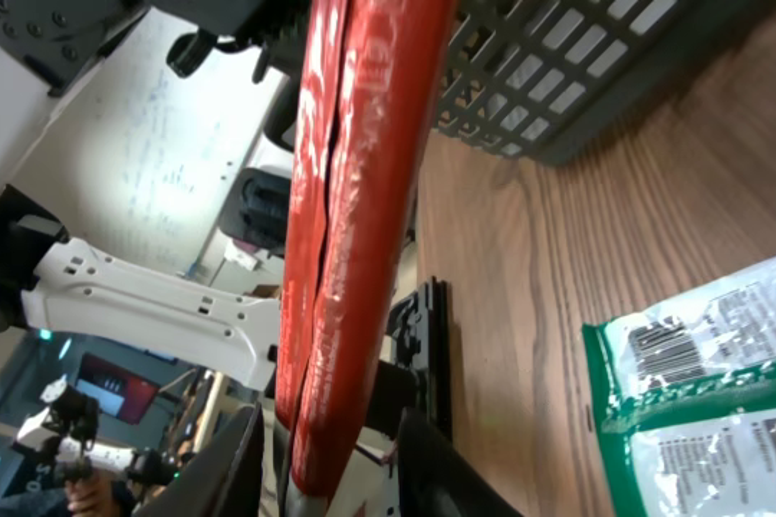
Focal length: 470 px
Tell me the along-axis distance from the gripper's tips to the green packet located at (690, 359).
That'd be 12.2 centimetres.
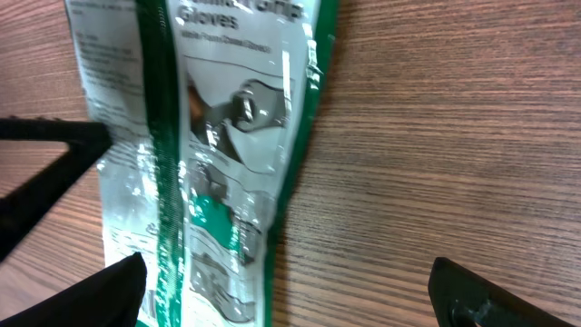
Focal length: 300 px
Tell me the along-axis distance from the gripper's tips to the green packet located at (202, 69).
That'd be 5.6 centimetres.
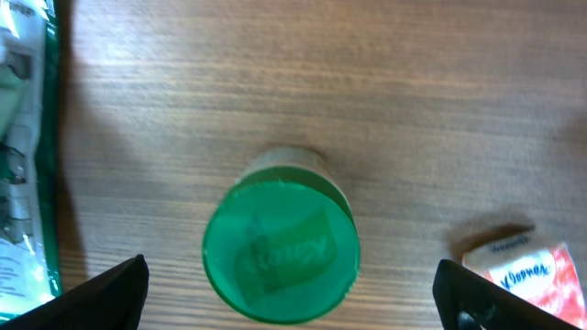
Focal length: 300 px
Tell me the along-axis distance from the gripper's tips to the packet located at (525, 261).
That'd be 6.9 centimetres.
